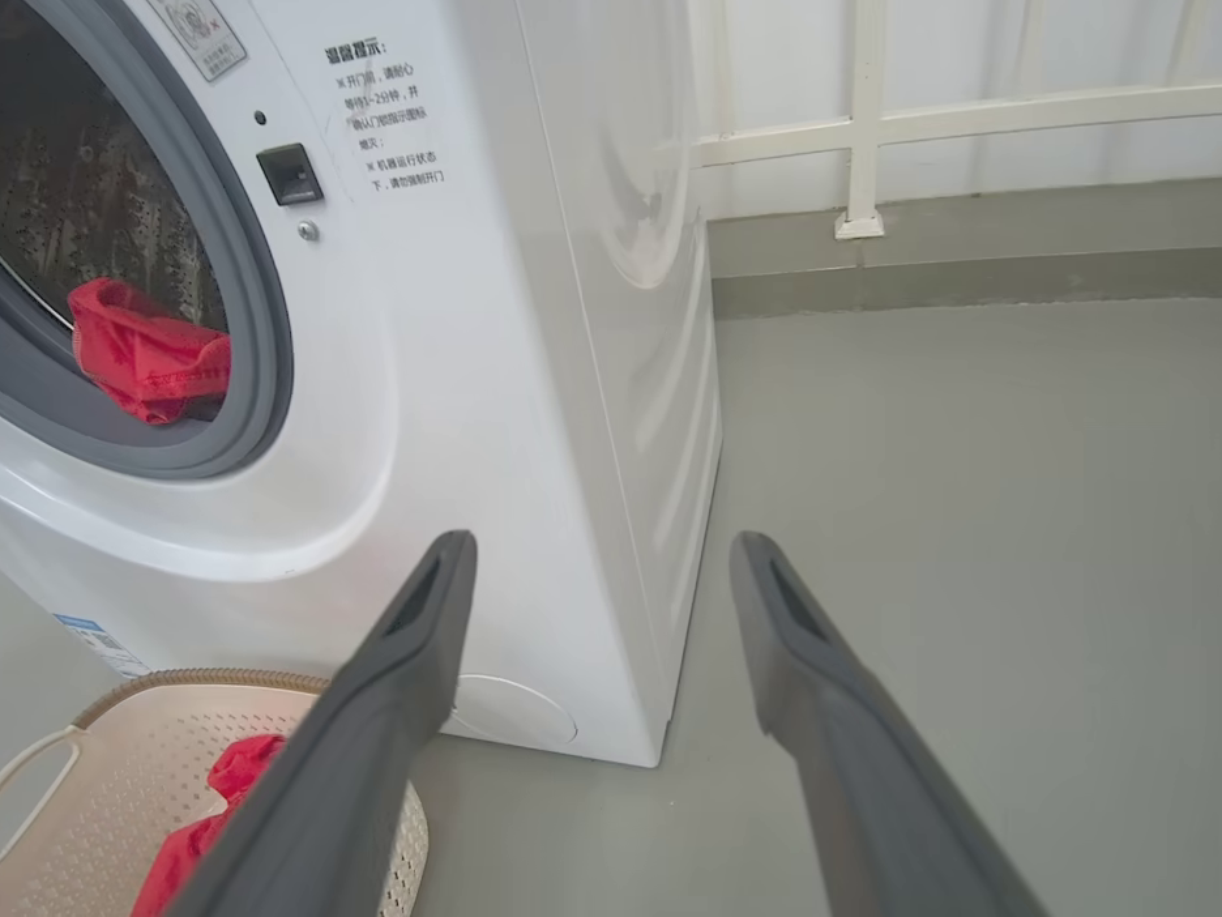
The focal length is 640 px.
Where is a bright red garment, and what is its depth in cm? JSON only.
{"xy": [156, 359], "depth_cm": 42.9}
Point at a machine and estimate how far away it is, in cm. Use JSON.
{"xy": [364, 161], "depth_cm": 22.2}
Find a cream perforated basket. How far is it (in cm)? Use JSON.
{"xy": [149, 736], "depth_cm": 51.2}
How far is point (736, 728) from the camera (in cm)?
49.9
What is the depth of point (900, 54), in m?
0.833
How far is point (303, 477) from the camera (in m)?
0.381
